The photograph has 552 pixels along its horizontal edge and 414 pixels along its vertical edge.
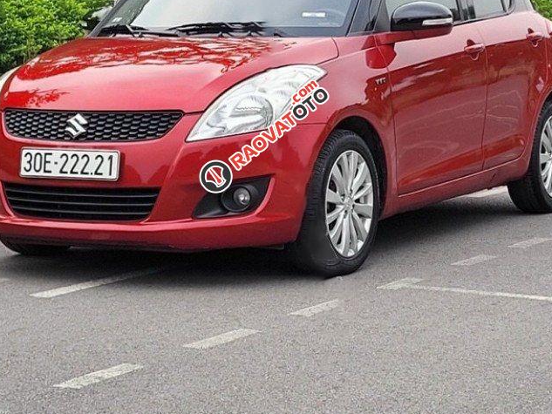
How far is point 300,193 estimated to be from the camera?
742 centimetres

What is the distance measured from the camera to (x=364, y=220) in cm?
792

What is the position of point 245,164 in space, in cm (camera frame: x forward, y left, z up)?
(726, 14, 19)

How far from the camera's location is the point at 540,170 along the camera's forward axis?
32.7 ft

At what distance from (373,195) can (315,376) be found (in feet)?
7.59

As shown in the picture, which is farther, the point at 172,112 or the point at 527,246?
the point at 527,246

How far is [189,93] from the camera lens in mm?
7291

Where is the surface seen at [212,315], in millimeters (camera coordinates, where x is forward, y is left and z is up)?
(6866, 269, -457)

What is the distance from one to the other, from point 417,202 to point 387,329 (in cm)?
208

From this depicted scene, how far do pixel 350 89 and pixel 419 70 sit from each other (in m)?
0.79

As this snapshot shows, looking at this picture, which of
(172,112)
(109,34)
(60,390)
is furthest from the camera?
(109,34)

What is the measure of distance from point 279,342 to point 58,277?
184 cm

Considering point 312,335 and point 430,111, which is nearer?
point 312,335

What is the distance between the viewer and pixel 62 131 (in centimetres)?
745

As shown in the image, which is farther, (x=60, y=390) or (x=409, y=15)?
(x=409, y=15)

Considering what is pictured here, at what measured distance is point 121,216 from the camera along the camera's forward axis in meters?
7.35

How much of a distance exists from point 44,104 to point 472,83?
8.59 feet

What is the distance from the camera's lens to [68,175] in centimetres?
738

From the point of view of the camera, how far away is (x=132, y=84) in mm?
7420

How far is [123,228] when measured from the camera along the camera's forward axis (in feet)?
24.0

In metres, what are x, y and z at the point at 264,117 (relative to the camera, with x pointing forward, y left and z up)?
(7.33, 0.05, 0.41)

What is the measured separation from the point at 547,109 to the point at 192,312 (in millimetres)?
3895

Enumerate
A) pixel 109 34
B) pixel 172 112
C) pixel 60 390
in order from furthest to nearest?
1. pixel 109 34
2. pixel 172 112
3. pixel 60 390
